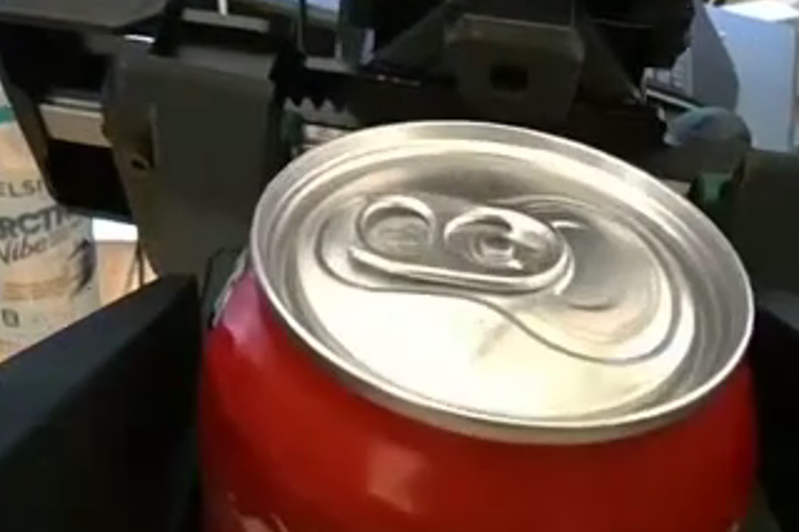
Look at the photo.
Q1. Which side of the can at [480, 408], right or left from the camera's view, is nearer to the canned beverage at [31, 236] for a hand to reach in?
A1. left

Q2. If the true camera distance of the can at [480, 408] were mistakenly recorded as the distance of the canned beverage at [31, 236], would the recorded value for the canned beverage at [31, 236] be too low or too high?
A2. too low

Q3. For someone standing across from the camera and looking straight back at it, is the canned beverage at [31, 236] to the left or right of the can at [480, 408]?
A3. right

